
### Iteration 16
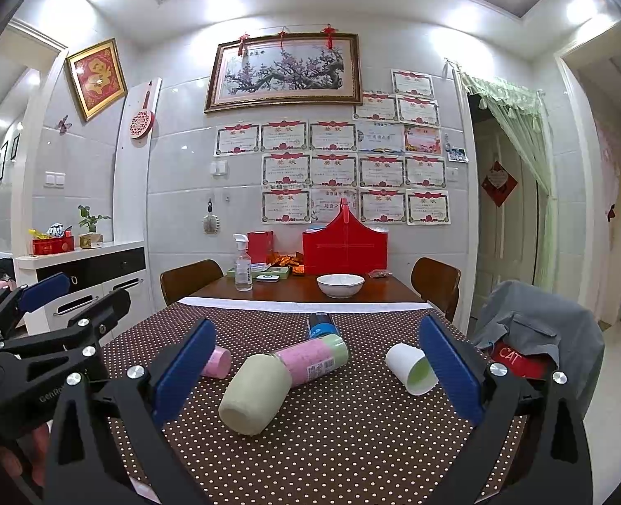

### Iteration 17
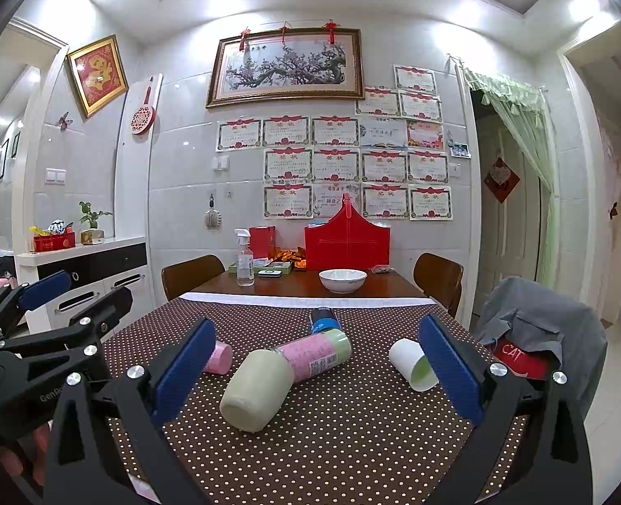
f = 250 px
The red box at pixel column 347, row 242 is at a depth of 46.8 in.
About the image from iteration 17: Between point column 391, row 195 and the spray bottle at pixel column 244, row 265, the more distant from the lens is point column 391, row 195.
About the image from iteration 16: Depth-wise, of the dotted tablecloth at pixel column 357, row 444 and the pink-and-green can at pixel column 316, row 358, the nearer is the dotted tablecloth.
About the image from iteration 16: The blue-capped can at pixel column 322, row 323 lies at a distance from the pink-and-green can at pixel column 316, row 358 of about 4.8 in.
